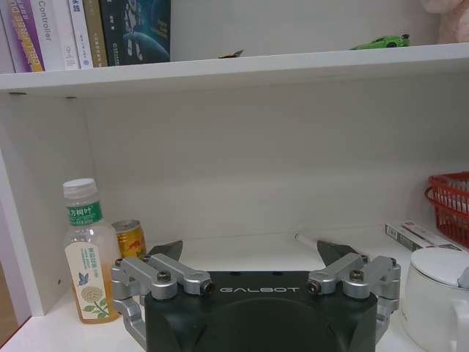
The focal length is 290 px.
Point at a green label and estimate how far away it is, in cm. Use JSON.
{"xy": [83, 215], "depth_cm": 38.6}
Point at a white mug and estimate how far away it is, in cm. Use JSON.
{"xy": [435, 304], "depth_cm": 31.1}
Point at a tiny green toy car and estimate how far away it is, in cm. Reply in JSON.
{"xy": [388, 40], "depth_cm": 39.7}
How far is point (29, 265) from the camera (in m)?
0.41
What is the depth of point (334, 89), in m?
0.59
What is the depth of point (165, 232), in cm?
66.3
